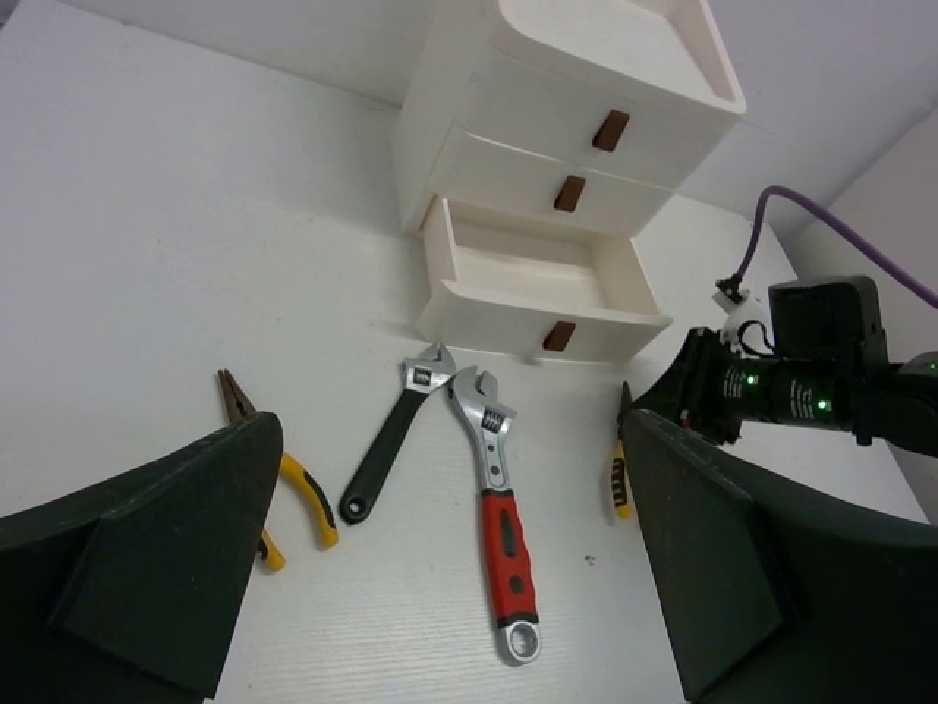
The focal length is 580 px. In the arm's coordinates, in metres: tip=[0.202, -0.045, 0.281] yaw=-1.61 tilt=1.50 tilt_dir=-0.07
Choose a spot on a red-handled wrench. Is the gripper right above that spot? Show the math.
Red-handled wrench: pixel (474, 395)
Where the gripper would land: (292, 621)
Error right in the picture ≈ 0.124 m
Error up in the picture ≈ 0.197 m
Picture right, in the arm's axes = (cos(yaw), sin(yaw)) = (cos(-1.61), sin(-1.61)) = (-0.039, -0.999)
Picture up, in the arm's axes = (-sin(yaw), cos(yaw)) = (0.999, -0.039)
Move = error right · picture right + error up · picture up = 0.124 · (-0.039, -0.999) + 0.197 · (0.999, -0.039) = (0.192, -0.132) m
New position = tip + move = (0.202, -0.045) + (0.192, -0.132) = (0.394, -0.177) m
Distance to move = √(0.192² + (-0.132)²) = 0.233 m
Lined up (within 0.02 m)? 0.233 ≥ 0.02, so no
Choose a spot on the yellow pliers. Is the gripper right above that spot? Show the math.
Yellow pliers: pixel (324, 517)
Where the gripper would land: (292, 621)
Error right in the picture ≈ 0.008 m
Error up in the picture ≈ 0.067 m
Picture right, in the arm's axes = (cos(yaw), sin(yaw)) = (cos(-1.61), sin(-1.61)) = (-0.039, -0.999)
Picture up, in the arm's axes = (-sin(yaw), cos(yaw)) = (0.999, -0.039)
Move = error right · picture right + error up · picture up = 0.008 · (-0.039, -0.999) + 0.067 · (0.999, -0.039) = (0.067, -0.011) m
New position = tip + move = (0.202, -0.045) + (0.067, -0.011) = (0.269, -0.056) m
Distance to move = √(0.067² + (-0.011)²) = 0.068 m
Lined up (within 0.02 m)? 0.068 ≥ 0.02, so no
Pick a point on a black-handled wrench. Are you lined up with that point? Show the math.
Black-handled wrench: pixel (428, 373)
Where the gripper would land: (292, 621)
Error right in the picture ≈ 0.082 m
Error up in the picture ≈ 0.212 m
Picture right, in the arm's axes = (cos(yaw), sin(yaw)) = (cos(-1.61), sin(-1.61)) = (-0.039, -0.999)
Picture up, in the arm's axes = (-sin(yaw), cos(yaw)) = (0.999, -0.039)
Move = error right · picture right + error up · picture up = 0.082 · (-0.039, -0.999) + 0.212 · (0.999, -0.039) = (0.209, -0.090) m
New position = tip + move = (0.202, -0.045) + (0.209, -0.090) = (0.411, -0.135) m
Distance to move = √(0.209² + (-0.090)²) = 0.228 m
Lined up (within 0.02 m)? 0.228 ≥ 0.02, so no
